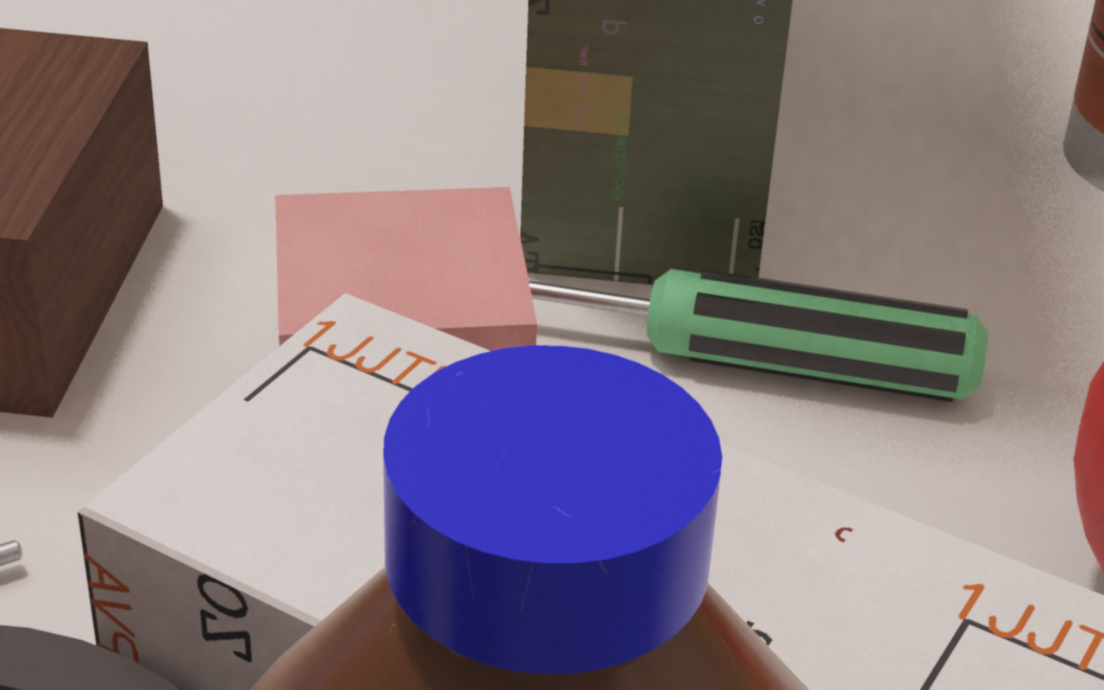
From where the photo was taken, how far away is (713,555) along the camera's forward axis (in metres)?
0.28

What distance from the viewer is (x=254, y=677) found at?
0.28m

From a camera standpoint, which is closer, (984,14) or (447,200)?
(447,200)

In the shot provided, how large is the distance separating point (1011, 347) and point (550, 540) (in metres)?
0.30

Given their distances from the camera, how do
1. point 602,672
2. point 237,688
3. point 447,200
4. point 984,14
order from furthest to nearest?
point 984,14, point 447,200, point 237,688, point 602,672

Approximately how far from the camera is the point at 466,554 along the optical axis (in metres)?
0.16

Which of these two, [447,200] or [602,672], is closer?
[602,672]

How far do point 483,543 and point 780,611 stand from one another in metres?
0.12

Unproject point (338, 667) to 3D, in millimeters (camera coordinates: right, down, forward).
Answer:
(-20, 31, 187)

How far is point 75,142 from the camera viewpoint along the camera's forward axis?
0.41m

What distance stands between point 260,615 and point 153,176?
8.42 inches

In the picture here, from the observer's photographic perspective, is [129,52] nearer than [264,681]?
No

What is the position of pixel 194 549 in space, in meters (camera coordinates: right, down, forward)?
(-0.051, 0.029, 0.280)

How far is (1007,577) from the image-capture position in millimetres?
282

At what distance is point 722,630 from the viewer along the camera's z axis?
18.8 centimetres

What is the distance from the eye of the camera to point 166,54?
538 millimetres

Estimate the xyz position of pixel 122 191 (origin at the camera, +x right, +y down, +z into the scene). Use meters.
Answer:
(-0.097, -0.035, 0.444)

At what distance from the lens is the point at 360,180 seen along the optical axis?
1.610 feet

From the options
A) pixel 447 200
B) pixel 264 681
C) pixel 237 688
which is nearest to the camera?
pixel 264 681

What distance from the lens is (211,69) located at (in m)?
0.53

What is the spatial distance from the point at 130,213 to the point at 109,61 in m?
0.04

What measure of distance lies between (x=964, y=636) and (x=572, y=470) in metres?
0.12

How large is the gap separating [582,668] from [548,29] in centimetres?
26.9
